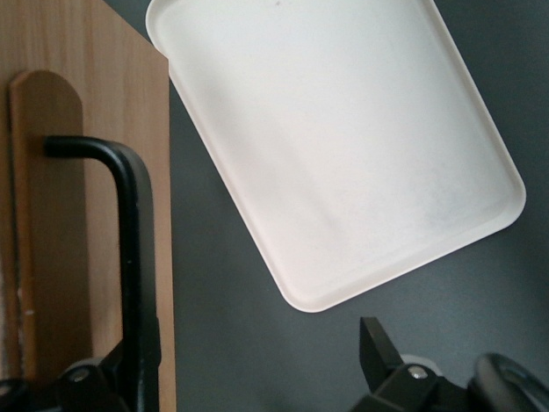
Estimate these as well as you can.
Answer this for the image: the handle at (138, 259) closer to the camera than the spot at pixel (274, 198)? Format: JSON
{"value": true}

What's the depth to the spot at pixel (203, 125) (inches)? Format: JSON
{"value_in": 14.7}

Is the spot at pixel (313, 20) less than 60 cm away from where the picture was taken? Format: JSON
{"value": true}

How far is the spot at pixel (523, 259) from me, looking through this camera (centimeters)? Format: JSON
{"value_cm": 34.5}

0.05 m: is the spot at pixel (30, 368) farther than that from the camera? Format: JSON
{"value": true}

